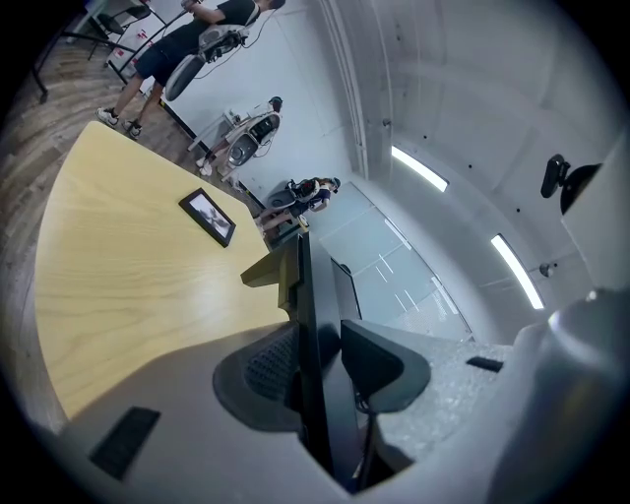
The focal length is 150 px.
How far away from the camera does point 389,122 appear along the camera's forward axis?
189.0cm

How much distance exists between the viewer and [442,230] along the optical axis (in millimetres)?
2582

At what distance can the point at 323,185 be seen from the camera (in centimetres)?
229.1

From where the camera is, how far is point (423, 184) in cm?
256.3

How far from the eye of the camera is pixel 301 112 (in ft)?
7.156

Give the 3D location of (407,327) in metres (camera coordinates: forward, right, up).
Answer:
(2.222, 1.595, -1.382)

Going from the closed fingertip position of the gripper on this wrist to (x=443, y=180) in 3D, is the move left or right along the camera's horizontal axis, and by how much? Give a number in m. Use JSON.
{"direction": "right", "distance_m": 1.811}

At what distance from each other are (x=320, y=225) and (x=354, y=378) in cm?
340.9

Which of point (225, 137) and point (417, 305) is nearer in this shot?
point (225, 137)

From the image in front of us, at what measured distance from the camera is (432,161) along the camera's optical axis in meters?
2.204

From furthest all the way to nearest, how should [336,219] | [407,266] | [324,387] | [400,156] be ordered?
[336,219] > [407,266] > [400,156] > [324,387]

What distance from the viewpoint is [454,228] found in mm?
2318

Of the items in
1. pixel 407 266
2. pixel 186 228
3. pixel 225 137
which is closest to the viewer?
pixel 186 228

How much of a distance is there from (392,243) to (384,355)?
3.165m

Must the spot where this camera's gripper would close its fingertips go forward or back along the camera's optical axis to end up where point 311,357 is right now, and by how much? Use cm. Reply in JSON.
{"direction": "back", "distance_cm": 2.5}

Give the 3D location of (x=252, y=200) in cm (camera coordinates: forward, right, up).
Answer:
(307.0, -142.8, 109.3)

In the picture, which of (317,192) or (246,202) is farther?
(246,202)

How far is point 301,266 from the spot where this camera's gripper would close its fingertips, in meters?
0.046

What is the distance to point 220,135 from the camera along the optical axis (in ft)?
5.969

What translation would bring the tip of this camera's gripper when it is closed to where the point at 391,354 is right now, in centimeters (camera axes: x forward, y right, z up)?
(-5.2, 2.8, 0.3)

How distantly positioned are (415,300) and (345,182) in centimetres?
327.2

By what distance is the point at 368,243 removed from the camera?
2980mm

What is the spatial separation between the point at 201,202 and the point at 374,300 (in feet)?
9.258

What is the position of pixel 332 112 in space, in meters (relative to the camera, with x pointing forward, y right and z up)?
(2.373, 0.311, 2.767)

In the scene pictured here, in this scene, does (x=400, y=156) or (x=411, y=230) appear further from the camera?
(x=411, y=230)

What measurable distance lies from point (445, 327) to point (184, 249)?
342.0 cm

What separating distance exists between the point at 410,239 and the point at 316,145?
2.829 meters
